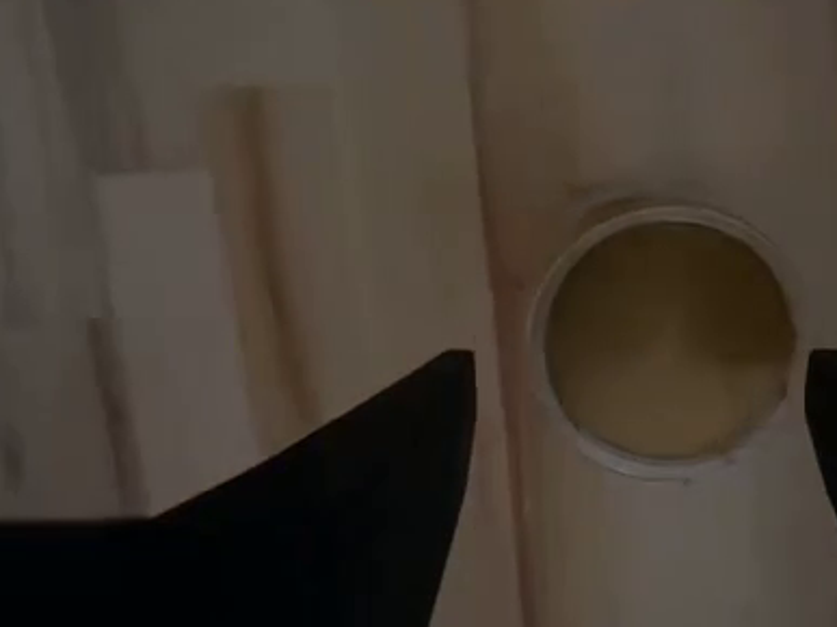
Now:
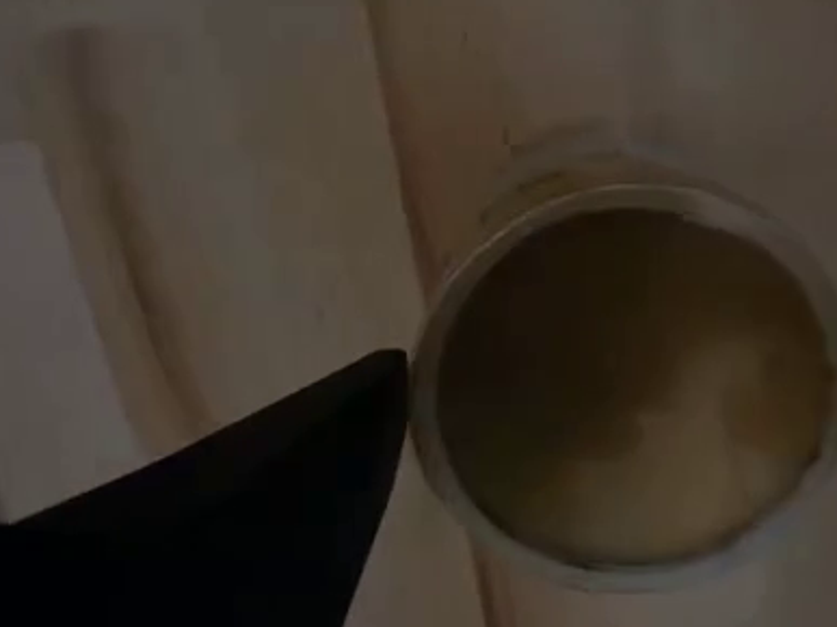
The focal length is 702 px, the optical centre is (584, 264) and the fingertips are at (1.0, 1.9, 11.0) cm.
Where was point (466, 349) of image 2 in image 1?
[561, 309]
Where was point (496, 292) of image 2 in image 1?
[582, 273]
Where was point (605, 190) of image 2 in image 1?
[651, 211]
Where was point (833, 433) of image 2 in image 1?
[795, 382]
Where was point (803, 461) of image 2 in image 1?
[774, 399]
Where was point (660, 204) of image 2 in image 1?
[691, 219]
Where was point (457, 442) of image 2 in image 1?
[555, 374]
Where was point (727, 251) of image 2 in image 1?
[730, 251]
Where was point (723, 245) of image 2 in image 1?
[728, 246]
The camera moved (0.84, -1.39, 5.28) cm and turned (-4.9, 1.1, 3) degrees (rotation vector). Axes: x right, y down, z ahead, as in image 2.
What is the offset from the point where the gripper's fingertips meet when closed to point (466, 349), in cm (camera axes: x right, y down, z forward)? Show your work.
In image 1: (561, 309)
Lens distortion: small
Corrected for the turn = (561, 309) rotated by (4.9, -1.1, -3) degrees = (548, 250)
Disparity in y = 250 - 349 = -99 px
Pixels from centre = 250 - 264 = -14 px
Depth = (focal length * move down - pixels from centre * move ahead) / disparity = (702 * (-1.39) - (-14) * 5.28) / (-99) = (-975.78 - (-73.92)) / (-99) = -901.86 / (-99) = 9.1 cm
Right of the camera = (x - centre x) * depth / focal length = (466 - 584) * 9.1 / 702 = -1.5 cm
Down from the camera = (y - centre y) * depth / focal length = (349 - 264) * 9.1 / 702 = 1.1 cm
Offset = (right, down, depth) - fingertips = (-1.5, 1.1, 9.1) - (1.0, 1.9, 11.0) = (-2.5, -0.8, -1.9) cm
Would the fingertips close on that exact spot? maybe
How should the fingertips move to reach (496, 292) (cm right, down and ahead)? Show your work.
In image 1: (582, 273)
Lens distortion: small
Corrected for the turn = (582, 273) rotated by (4.9, -1.1, -3) degrees = (567, 213)
Disparity in y = 213 - 292 = -79 px
Pixels from centre = 213 - 264 = -51 px
Depth = (focal length * move down - pixels from centre * move ahead) / disparity = (702 * (-1.39) - (-51) * 5.28) / (-79) = (-975.78 - (-269.28)) / (-79) = -706.5 / (-79) = 8.9 cm
Right of the camera = (x - centre x) * depth / focal length = (496 - 584) * 8.9 / 702 = -1.1 cm
Down from the camera = (y - centre y) * depth / focal length = (292 - 264) * 8.9 / 702 = 0.4 cm
Offset = (right, down, depth) - fingertips = (-1.1, 0.4, 8.9) - (1.0, 1.9, 11.0) = (-2.1, -1.5, -2.1) cm
Would the fingertips close on that exact spot? no
